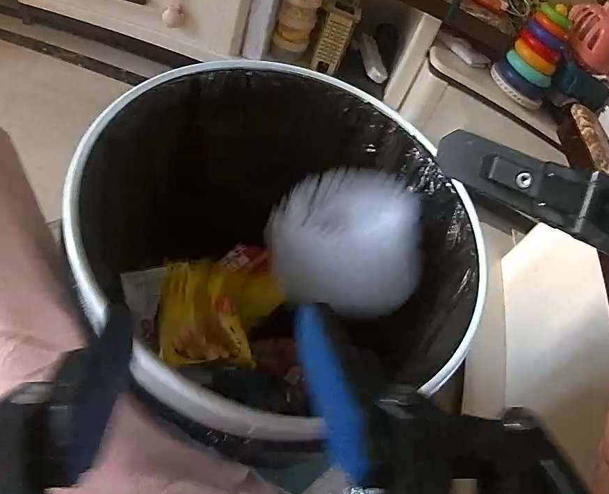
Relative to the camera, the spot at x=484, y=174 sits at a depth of 0.149 metres.
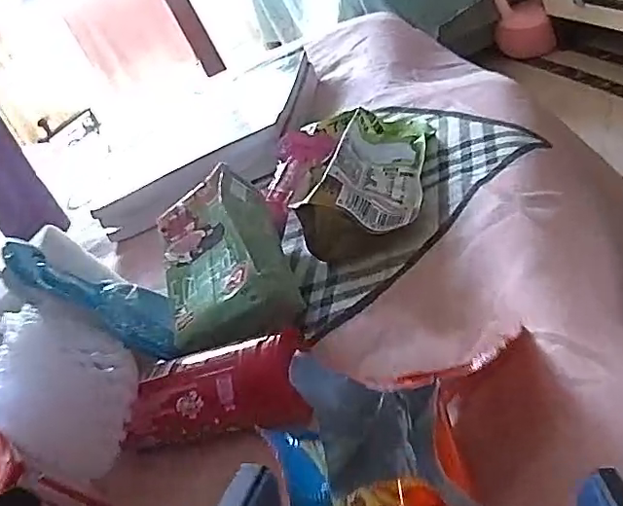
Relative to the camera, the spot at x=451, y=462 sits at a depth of 0.130 metres.
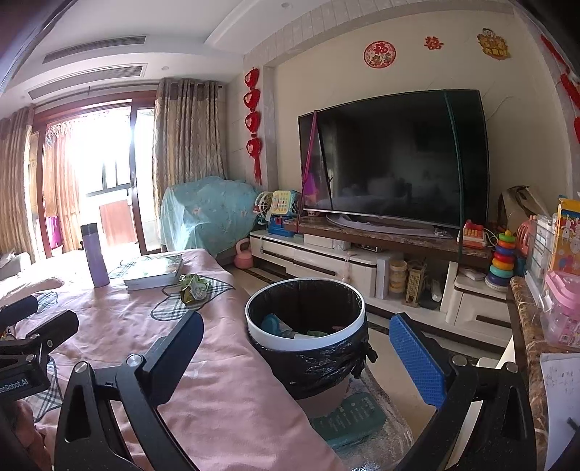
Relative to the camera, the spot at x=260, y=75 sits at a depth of 1.690 metres.
